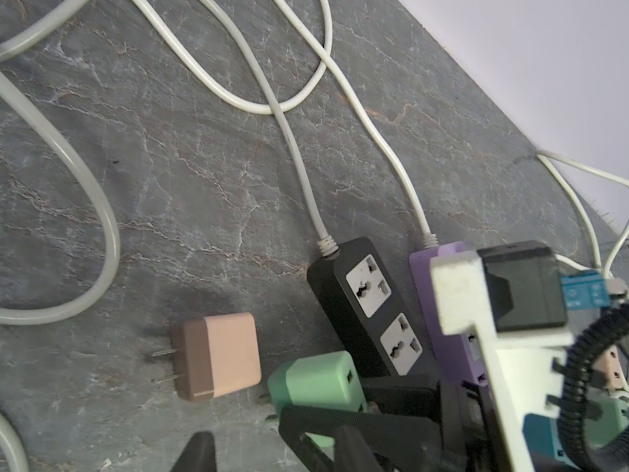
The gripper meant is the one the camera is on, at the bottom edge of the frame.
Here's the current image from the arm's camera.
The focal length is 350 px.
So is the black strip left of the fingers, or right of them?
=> Right
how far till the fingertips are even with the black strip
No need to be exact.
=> About 15cm
